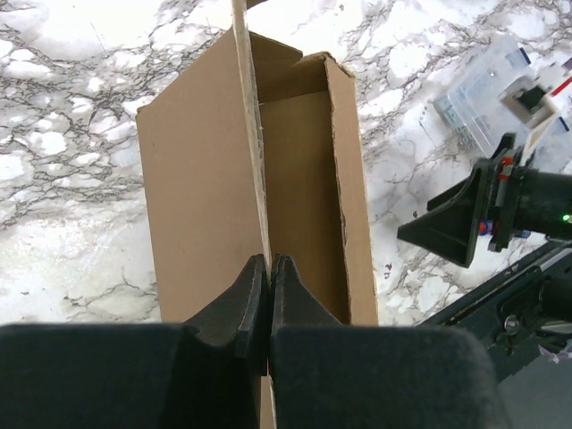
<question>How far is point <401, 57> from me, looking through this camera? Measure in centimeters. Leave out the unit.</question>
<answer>45.7</answer>
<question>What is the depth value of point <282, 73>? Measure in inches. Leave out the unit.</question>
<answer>8.9</answer>
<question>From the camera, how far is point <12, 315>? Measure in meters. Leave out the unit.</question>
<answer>0.314</answer>
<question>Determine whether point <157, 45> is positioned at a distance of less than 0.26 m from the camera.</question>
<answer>No.</answer>
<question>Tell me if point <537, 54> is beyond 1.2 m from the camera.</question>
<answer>No.</answer>
